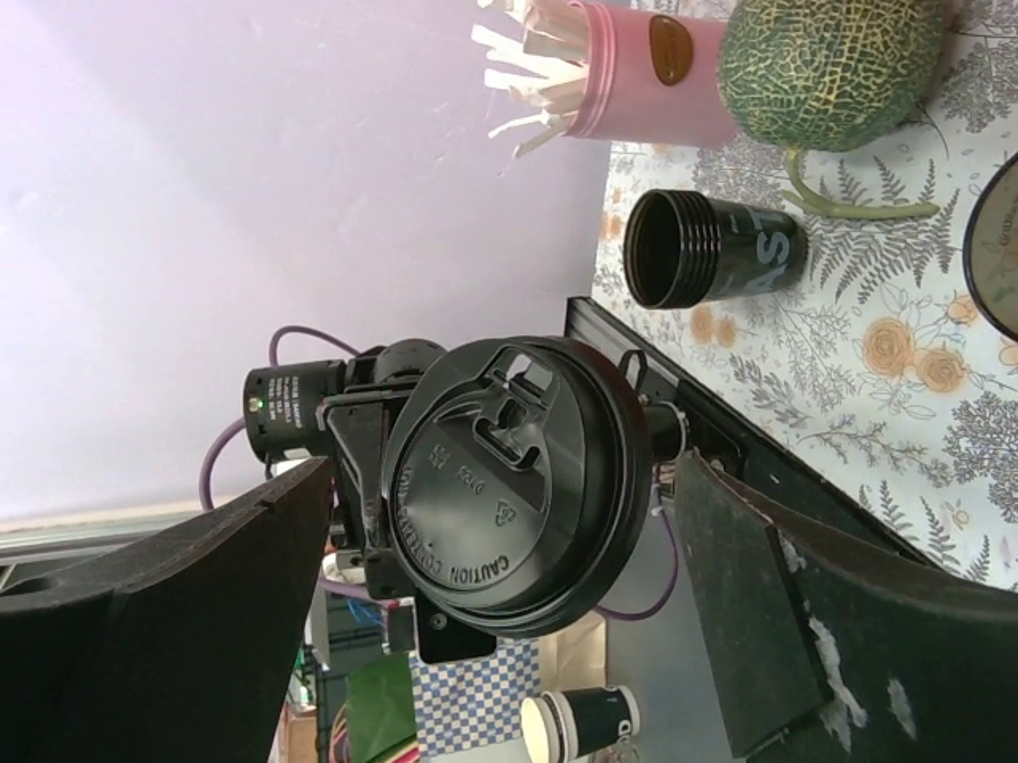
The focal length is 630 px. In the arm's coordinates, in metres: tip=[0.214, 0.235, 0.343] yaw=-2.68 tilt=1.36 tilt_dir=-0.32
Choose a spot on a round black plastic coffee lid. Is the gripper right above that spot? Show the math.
Round black plastic coffee lid: pixel (509, 477)
Spot straight below the gripper: (599, 462)
Gap right in the image ≈ -0.026 m
Gap up in the image ≈ -0.009 m
Image right, in the arm's axes = (cos(yaw), sin(yaw)) = (cos(-2.68), sin(-2.68)) = (-0.895, -0.445)
Image up, in the arm's axes = (-sin(yaw), cos(yaw)) = (0.445, -0.895)
Move = gap right × image right + gap up × image up = -0.026 × (-0.895, -0.445) + (-0.009) × (0.445, -0.895) = (0.019, 0.020) m
New position = tip + move = (0.214, 0.235) + (0.019, 0.020) = (0.233, 0.255) m
Length of the move = √(0.019² + 0.020²) = 0.028 m
Lined up (within 0.02 m)? 0.028 ≥ 0.02, so no
